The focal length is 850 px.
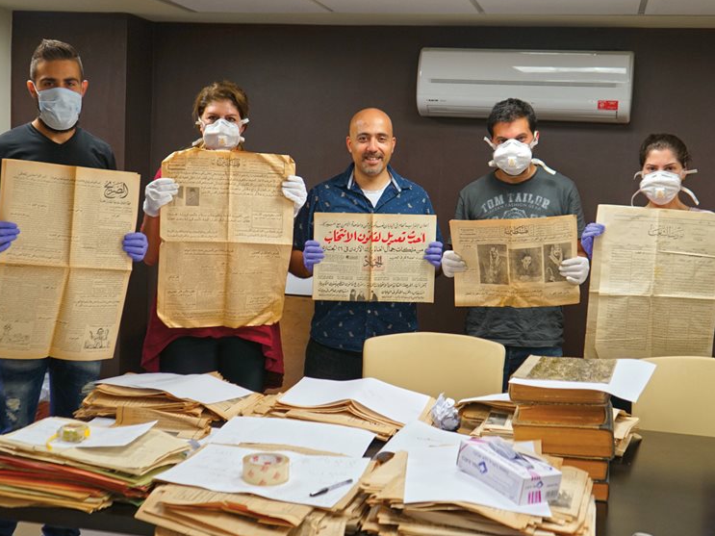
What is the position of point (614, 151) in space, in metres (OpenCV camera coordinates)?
(1.31, -0.60, 4.31)

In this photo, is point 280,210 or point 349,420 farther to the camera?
point 280,210

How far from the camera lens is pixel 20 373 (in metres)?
2.77

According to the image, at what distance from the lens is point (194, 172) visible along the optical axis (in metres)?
2.84

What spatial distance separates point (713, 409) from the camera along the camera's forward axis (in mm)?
2535

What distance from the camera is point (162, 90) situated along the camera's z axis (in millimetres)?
4798

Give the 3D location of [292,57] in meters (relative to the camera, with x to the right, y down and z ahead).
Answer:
(-0.36, -1.16, 4.63)

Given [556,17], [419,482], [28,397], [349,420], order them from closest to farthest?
1. [419,482]
2. [349,420]
3. [28,397]
4. [556,17]

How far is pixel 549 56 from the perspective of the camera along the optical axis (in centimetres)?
416

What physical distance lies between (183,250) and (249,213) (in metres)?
0.25

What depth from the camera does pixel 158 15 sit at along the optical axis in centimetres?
452

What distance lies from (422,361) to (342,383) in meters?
0.58

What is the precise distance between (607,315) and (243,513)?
1.65 metres

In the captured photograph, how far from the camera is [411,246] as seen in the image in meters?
3.00

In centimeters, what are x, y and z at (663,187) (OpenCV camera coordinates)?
(106, -28, 293)

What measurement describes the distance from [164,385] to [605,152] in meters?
2.89

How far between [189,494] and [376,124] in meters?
1.83

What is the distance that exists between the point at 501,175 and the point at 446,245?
2.37 ft

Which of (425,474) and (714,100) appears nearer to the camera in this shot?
(425,474)

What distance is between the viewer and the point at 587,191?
4360 millimetres

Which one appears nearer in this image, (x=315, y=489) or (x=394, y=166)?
(x=315, y=489)

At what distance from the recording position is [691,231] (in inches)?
107

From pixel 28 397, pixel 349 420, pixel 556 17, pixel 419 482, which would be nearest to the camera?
pixel 419 482
